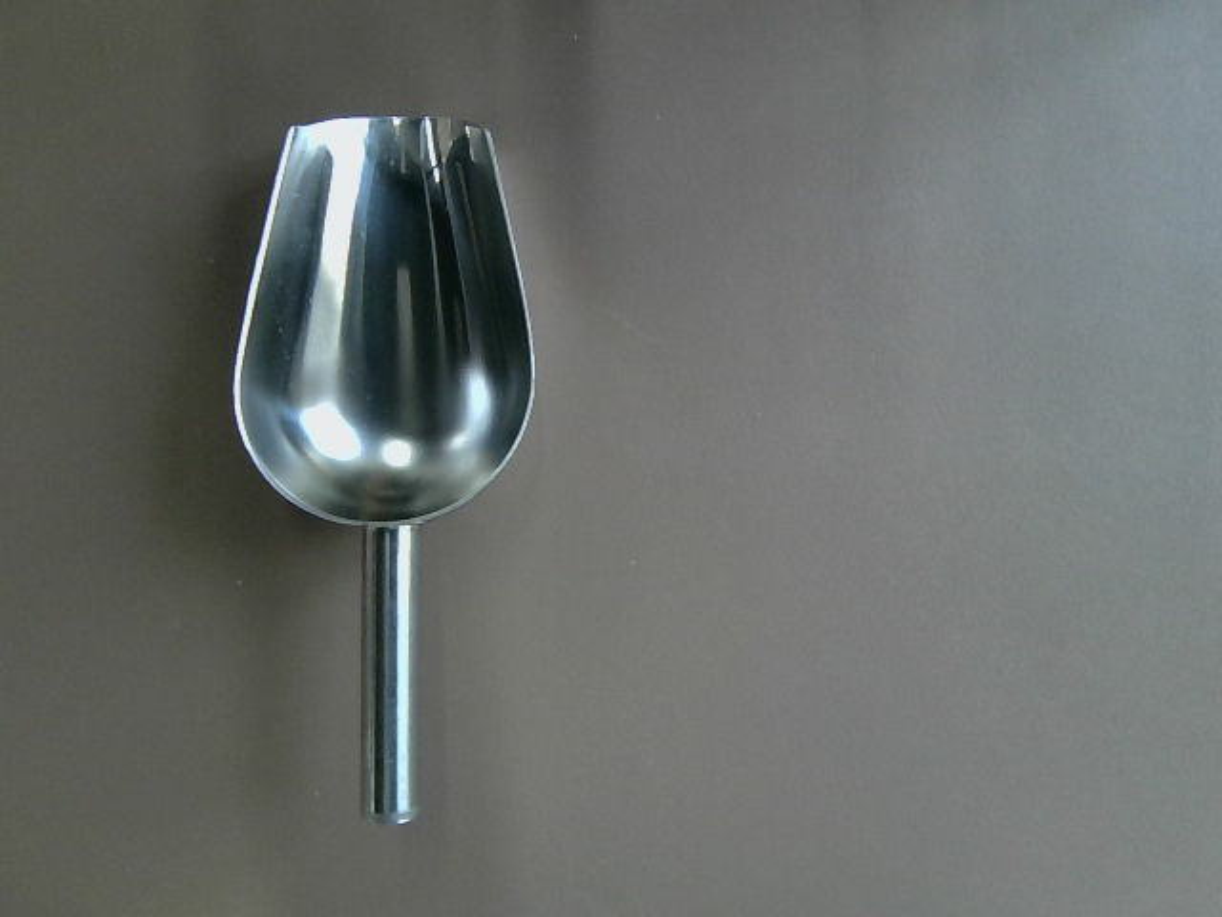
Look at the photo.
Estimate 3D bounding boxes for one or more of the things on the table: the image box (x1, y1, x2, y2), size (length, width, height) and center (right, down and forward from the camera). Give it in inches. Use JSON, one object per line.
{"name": "silver metal scoop", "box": [235, 117, 533, 823], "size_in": [8.7, 3.5, 1.9], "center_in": [-2.8, 0.0, 11.7]}

